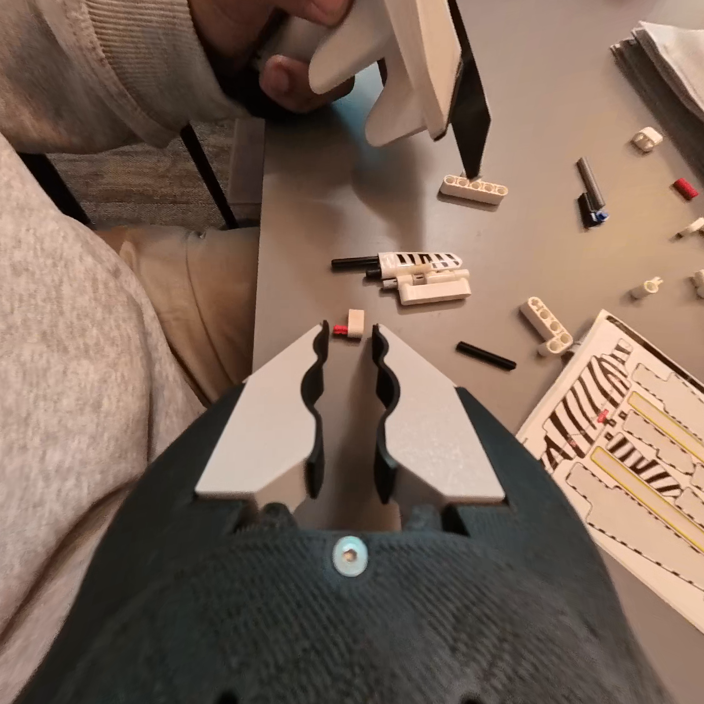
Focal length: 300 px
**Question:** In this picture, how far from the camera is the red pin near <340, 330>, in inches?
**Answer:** About 6.1 inches.

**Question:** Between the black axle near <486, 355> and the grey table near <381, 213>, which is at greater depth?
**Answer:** It's the grey table.

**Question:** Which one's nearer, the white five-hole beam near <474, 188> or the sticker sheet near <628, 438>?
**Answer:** The sticker sheet is in front.

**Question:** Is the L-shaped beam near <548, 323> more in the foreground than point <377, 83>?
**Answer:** yes

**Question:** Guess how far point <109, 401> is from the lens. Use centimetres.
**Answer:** The depth is 13.7 centimetres.

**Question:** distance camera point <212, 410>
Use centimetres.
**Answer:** Close to 8.3 centimetres.

